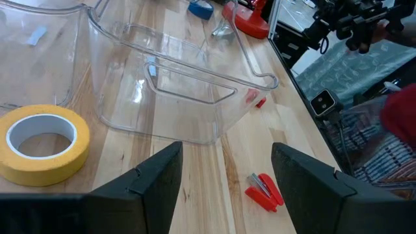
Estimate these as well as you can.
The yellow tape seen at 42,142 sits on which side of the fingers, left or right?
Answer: left
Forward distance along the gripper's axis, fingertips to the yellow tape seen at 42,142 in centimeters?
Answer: 6.8
